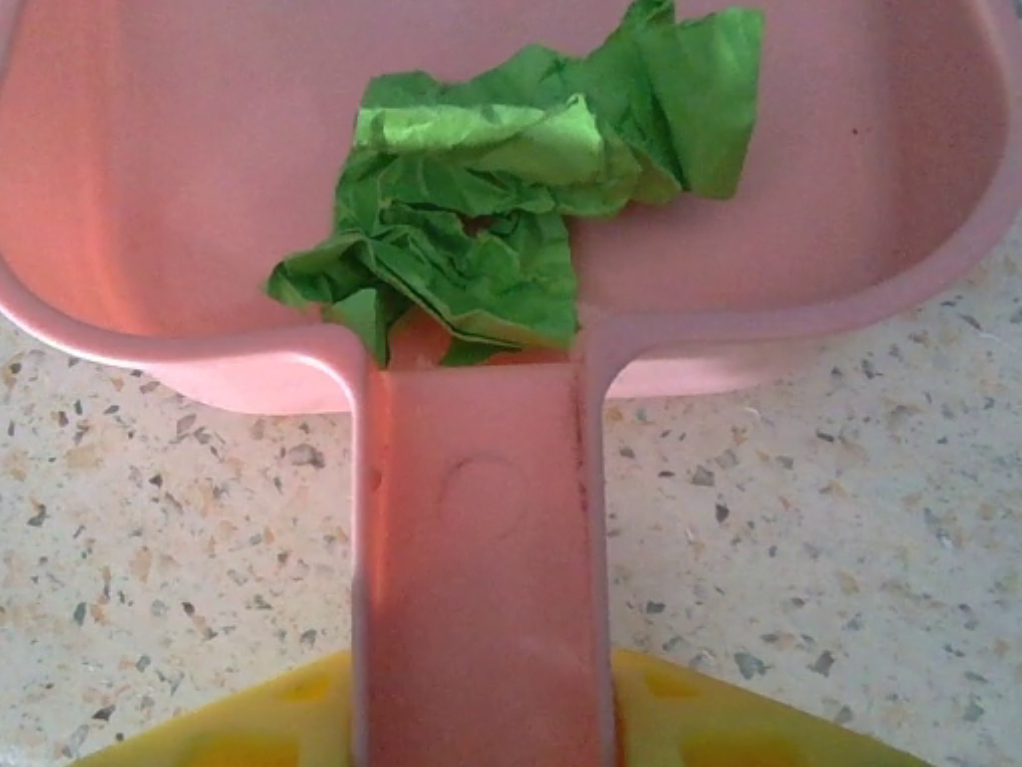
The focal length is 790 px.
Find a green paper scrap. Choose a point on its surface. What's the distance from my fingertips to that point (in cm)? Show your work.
Where the fingertips would meet: at (488, 697), depth ~ 9.3 cm
Green paper scrap: at (462, 177), depth ~ 11.4 cm
Ahead = object depth - fingertip depth = 11.4 - 9.3 = 2.1 cm
Right of the fingertips ~ -0.3 cm
Down from the fingertips ~ -6.8 cm
Total distance = sqrt(ahead**2 + right**2 + down**2) = sqrt(2.1**2 + (-0.3)**2 + (-6.8)**2) = 7.1 cm
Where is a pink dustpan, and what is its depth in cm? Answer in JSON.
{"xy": [177, 67], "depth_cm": 13.8}
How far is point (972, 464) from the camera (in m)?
0.111
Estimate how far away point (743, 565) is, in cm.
11.1
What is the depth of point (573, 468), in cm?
8.5
